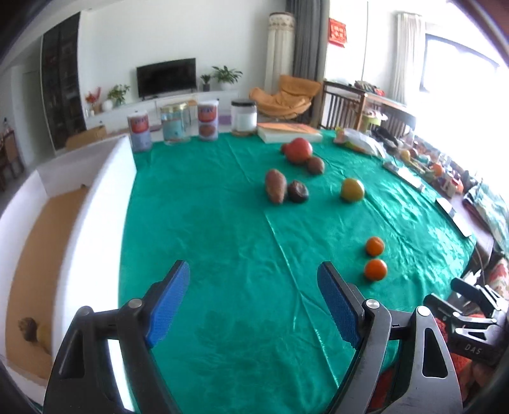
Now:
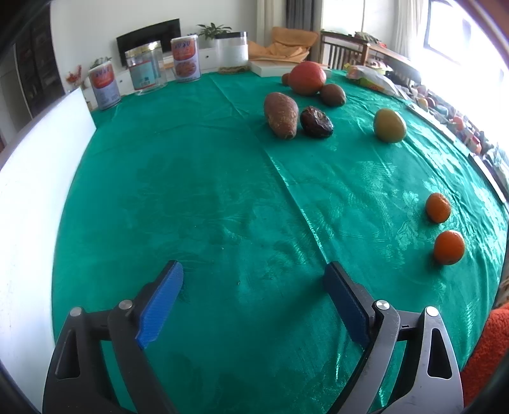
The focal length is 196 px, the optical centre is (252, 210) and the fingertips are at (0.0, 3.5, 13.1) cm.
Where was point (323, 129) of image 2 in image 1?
[301, 198]
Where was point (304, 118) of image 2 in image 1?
[289, 190]
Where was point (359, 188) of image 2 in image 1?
[318, 235]
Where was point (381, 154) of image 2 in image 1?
[341, 212]
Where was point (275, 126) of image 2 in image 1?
[270, 196]
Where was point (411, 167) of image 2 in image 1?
[363, 219]
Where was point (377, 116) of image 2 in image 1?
[343, 184]
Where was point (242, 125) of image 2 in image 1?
[250, 190]
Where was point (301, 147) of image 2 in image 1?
[286, 208]
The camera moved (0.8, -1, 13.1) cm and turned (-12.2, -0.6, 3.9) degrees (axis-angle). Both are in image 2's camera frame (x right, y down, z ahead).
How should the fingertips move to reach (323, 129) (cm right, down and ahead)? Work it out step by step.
Same point in image 1: (301, 198)
Lens distortion: too large to triangulate
Depth by eye ≈ 19.5 cm
Right of the camera ≈ 7.9 cm
Down from the camera ≈ -9.0 cm
Offset = (right, down, depth) − fingertips = (7.9, -9.0, 19.5) − (0.0, 3.5, 13.1) = (7.9, -12.5, 6.4) cm
Between the fingers? no
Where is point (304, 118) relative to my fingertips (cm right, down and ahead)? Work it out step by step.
Same point in image 1: (289, 190)
Lens distortion: too large to triangulate
Depth by eye ≈ 19.8 cm
Right of the camera ≈ 5.9 cm
Down from the camera ≈ -10.3 cm
Offset = (right, down, depth) − fingertips = (5.9, -10.3, 19.8) − (0.0, 3.5, 13.1) = (5.9, -13.8, 6.7) cm
Between the fingers? no
